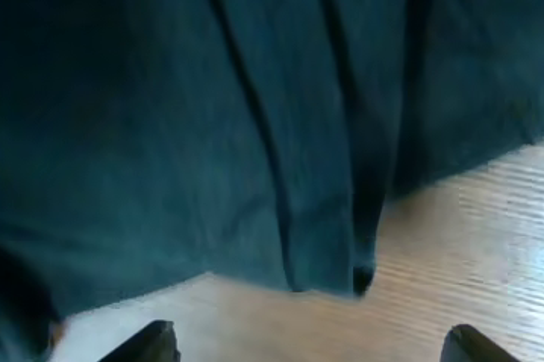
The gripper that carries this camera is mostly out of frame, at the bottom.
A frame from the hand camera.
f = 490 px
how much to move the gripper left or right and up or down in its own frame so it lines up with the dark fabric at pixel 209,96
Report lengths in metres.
left by 0.022m, up by 0.040m
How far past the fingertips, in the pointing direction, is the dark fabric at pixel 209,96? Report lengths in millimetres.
34mm
